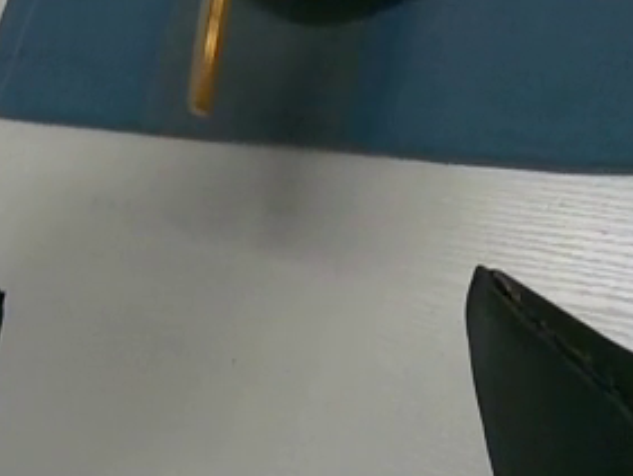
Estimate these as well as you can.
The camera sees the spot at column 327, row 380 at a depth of 450 millimeters.
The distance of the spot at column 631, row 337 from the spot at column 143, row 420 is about 259 millimeters.
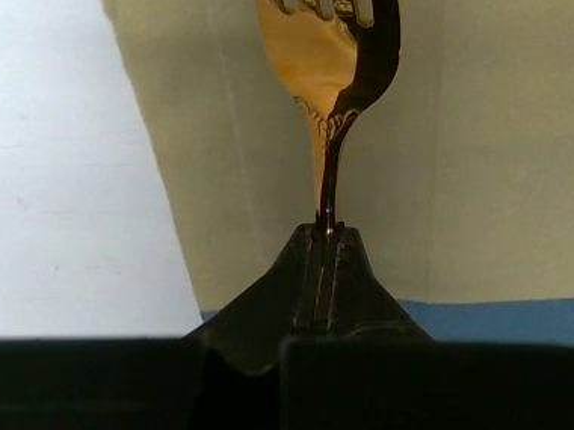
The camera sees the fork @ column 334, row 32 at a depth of 105 millimeters.
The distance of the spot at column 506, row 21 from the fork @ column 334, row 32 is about 45 millimeters.
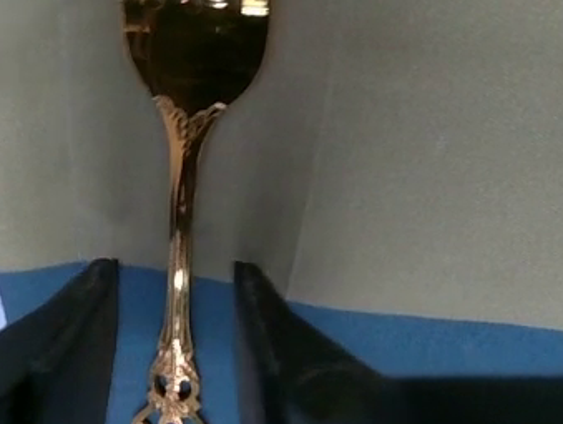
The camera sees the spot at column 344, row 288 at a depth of 156 millimeters.
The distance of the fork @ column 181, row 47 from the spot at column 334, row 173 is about 40 millimeters.
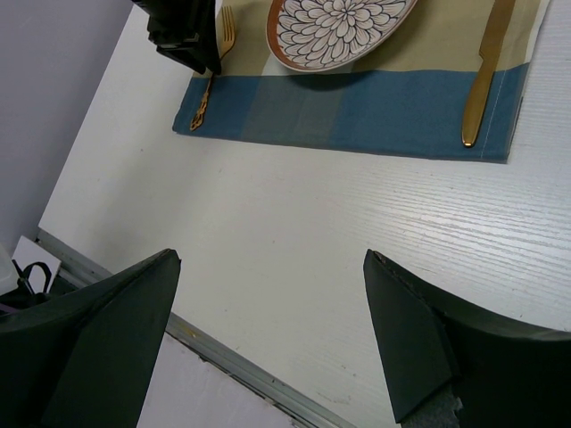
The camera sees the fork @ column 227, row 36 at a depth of 559 millimeters.
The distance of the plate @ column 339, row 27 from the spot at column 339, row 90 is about 91 millimeters.
